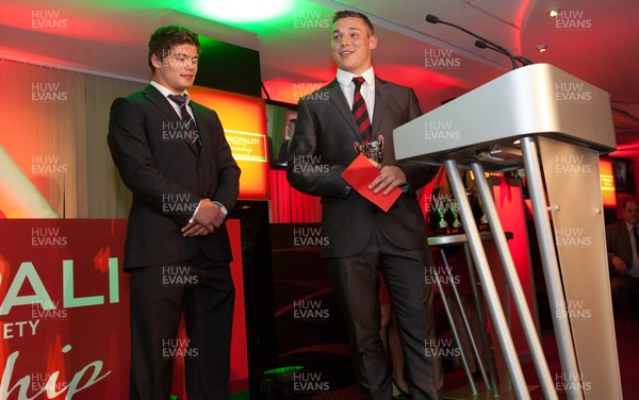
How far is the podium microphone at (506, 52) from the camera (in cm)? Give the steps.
Edges: (475, 41), (528, 65)
Actual span across the line of sight: about 14.0 cm
Span in pixels = sqrt((528 - 475)^2 + (65 - 41)^2) = 58 px
Focal length: about 590 px
Distance from the camera = focal length * actual span / span in pixels = 590 * 14.0 / 58 = 142.4 cm
